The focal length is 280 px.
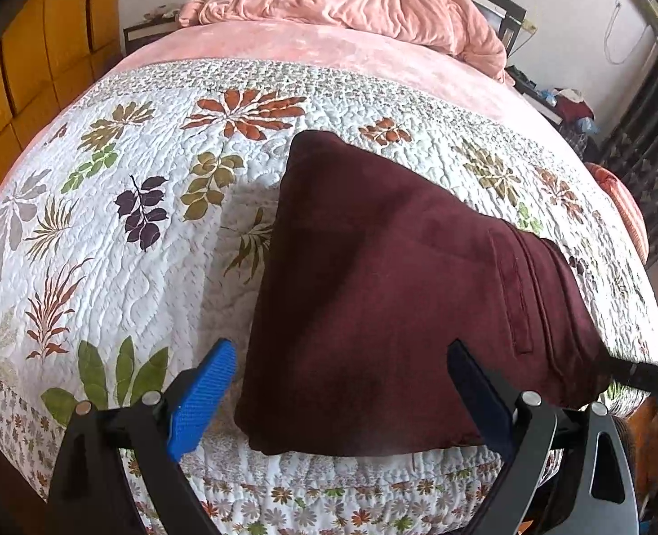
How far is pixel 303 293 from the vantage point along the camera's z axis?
0.148 metres

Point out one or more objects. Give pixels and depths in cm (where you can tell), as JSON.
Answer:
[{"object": "floral quilt", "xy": [137, 242], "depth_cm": 19.9}, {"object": "crumpled pink blanket", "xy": [340, 4]}, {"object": "maroon pants", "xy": [384, 287], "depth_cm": 15.4}, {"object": "cluttered nightstand", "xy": [560, 103]}]

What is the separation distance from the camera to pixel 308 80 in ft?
1.314

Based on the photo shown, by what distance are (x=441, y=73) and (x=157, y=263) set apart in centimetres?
91.1

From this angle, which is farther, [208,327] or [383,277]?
[208,327]

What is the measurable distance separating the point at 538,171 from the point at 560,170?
0.541 ft

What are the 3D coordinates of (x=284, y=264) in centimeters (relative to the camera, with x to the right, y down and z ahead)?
(-2.6, -0.2, 15.8)

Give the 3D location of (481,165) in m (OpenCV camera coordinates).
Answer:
(0.240, -0.163, 0.368)

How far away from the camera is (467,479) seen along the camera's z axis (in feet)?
0.467

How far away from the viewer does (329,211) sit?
0.170 meters

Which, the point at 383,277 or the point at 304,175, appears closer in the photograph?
the point at 383,277

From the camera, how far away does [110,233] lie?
19.7 cm

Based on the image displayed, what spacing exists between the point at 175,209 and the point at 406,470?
11.16 inches

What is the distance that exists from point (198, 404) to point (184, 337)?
0.368ft

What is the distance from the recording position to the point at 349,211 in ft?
0.559

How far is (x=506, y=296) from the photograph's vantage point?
178 mm

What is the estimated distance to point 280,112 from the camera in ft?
1.084

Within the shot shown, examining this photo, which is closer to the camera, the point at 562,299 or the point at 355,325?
the point at 355,325
